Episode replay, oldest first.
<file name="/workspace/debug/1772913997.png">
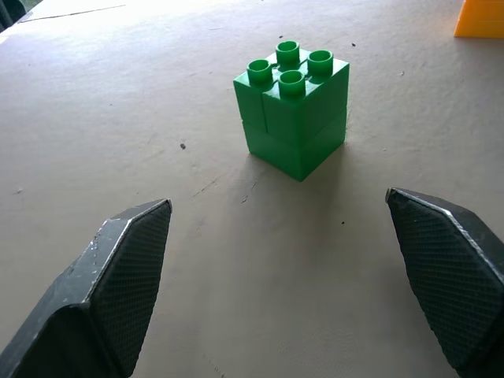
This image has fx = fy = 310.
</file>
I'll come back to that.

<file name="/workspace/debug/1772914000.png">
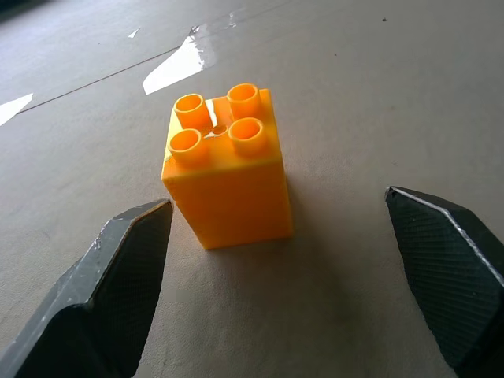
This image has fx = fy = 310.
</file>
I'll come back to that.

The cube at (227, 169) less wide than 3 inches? Yes.
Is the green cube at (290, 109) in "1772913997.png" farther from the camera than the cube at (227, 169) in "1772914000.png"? Yes.
